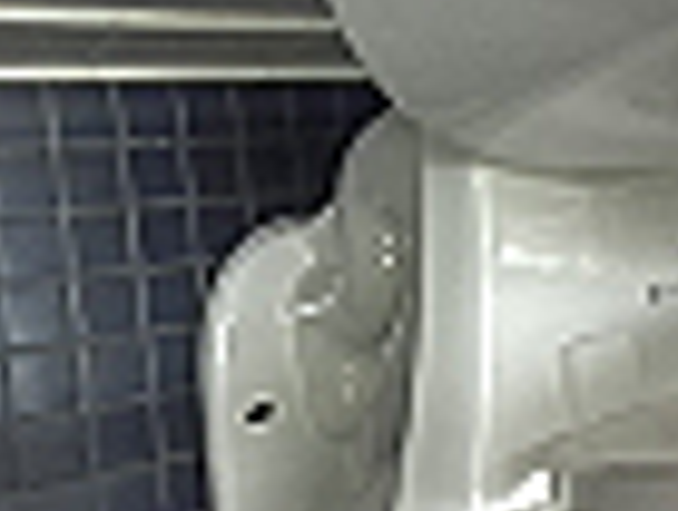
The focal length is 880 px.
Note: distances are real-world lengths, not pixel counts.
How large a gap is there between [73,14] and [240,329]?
0.295 metres

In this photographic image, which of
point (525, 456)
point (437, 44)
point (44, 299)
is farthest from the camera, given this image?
point (44, 299)

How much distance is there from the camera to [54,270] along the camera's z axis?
2.407 feet

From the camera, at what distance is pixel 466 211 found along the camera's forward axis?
40.1cm

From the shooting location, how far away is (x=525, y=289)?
1.303 ft

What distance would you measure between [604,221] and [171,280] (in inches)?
17.97

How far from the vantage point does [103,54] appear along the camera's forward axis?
0.762 meters

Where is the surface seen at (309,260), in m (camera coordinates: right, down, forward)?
(-0.026, 0.004, 0.818)

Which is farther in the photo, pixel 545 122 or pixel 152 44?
pixel 152 44

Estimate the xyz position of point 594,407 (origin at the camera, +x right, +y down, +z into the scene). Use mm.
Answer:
(121, 72, 407)

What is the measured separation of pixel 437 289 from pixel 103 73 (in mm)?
479

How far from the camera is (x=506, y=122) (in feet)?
1.118

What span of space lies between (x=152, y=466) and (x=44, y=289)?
0.172 metres

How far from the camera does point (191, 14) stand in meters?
0.737

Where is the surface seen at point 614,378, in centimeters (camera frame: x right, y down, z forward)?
(13.4, 5.9, 41.5)

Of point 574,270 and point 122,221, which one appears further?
point 122,221

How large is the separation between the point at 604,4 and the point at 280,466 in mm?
610

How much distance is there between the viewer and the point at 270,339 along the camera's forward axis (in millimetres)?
804

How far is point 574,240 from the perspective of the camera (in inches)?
16.21

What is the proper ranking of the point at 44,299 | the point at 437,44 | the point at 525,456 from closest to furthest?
the point at 437,44 → the point at 525,456 → the point at 44,299

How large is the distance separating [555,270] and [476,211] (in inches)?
1.89

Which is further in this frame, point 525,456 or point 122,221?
point 122,221

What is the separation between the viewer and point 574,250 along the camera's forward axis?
41.2 cm
